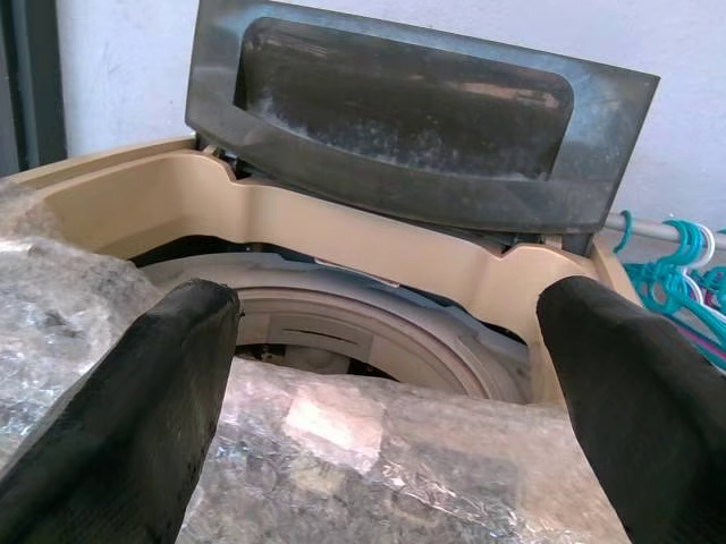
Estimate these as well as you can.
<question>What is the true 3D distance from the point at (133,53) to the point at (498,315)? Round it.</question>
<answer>Roughly 64 cm.</answer>
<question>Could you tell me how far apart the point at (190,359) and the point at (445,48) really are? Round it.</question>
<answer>Around 41 cm, point to point.</answer>
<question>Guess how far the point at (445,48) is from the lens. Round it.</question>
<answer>I'd estimate 40 cm.</answer>
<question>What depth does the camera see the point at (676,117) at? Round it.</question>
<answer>About 50 cm.</answer>
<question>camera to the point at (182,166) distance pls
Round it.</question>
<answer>48 cm or so.</answer>
